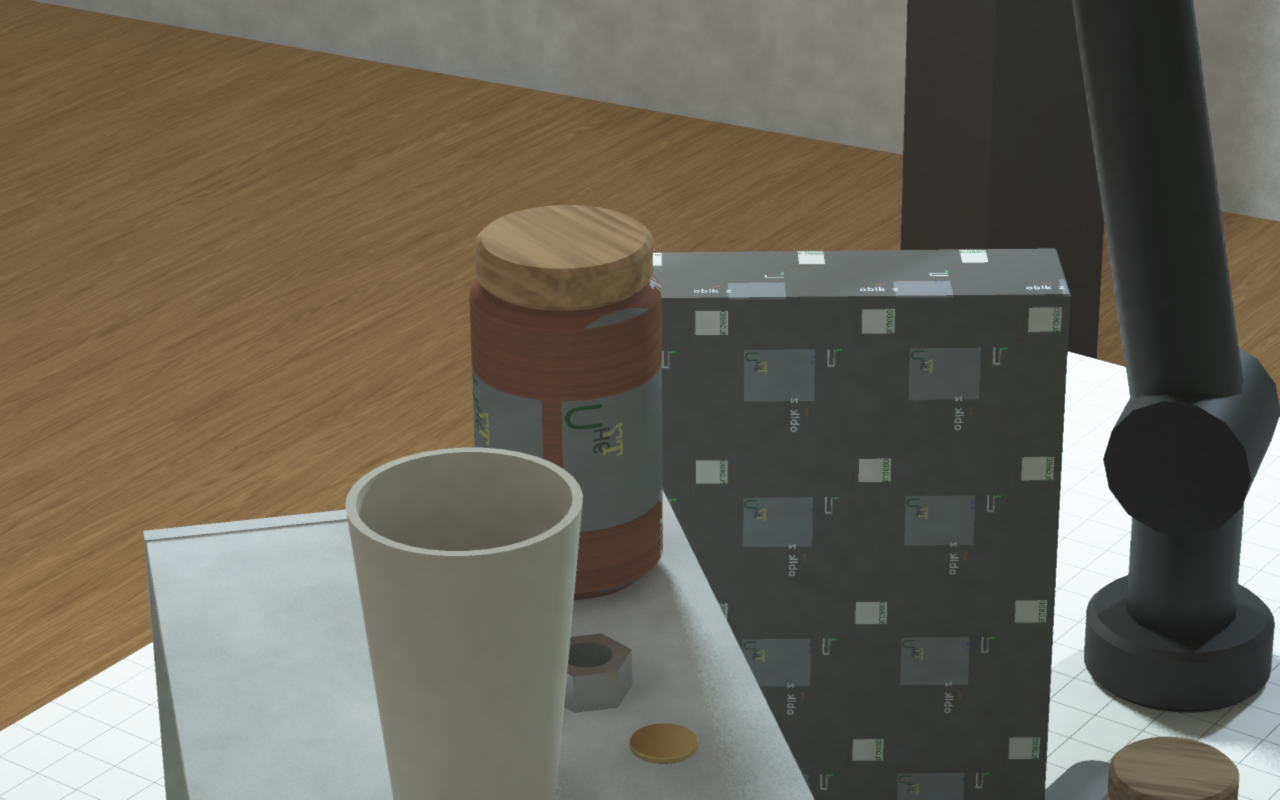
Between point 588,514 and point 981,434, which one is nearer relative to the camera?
point 588,514

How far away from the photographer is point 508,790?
97.2 centimetres

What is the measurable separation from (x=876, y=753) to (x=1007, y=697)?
66 millimetres

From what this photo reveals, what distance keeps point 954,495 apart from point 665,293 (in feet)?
0.53

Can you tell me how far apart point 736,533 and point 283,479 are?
2350mm

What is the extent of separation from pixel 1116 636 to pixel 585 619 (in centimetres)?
60.8

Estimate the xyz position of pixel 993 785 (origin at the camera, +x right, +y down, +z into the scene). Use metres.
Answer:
(0.164, 0.179, 1.514)

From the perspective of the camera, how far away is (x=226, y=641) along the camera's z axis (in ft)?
3.61

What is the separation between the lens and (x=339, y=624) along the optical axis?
1111 mm

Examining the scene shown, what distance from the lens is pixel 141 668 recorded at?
67.24 inches

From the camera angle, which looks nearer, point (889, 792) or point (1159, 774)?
point (1159, 774)

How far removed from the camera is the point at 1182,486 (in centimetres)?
160.9

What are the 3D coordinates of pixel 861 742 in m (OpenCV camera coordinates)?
(0.102, 0.158, 1.503)

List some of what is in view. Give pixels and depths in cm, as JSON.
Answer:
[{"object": "cup", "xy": [468, 618], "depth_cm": 93.7}, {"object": "coin", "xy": [663, 743], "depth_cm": 103.6}]

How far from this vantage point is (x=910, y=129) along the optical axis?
3.60 m

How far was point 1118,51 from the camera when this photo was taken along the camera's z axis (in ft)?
5.06

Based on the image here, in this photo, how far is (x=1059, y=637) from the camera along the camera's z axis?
5.671ft

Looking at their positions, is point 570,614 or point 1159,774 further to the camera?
point 1159,774
